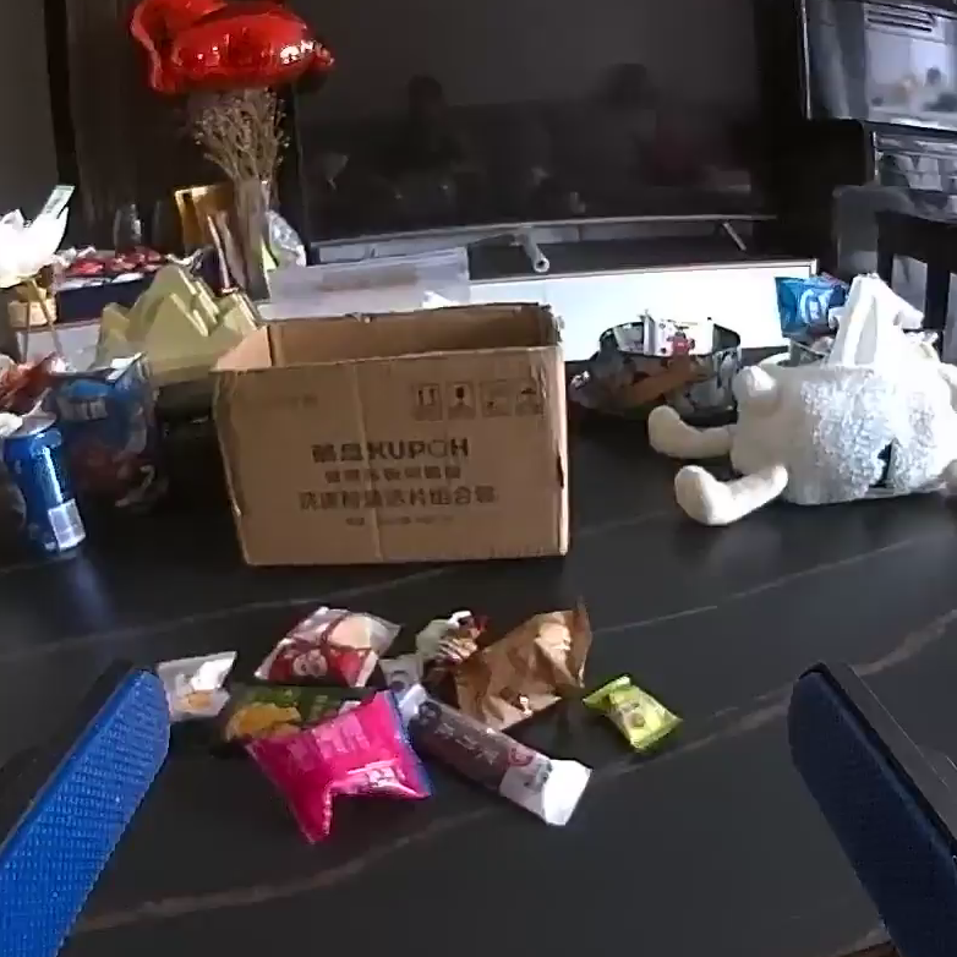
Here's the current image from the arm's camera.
Operator: The cardboard box at 376,439 width? No need to be exact.
Robot: 23 cm.
Operator: Which is the more faraway one, the cardboard box at 376,439 or the dark television at 504,91?
Robot: The dark television.
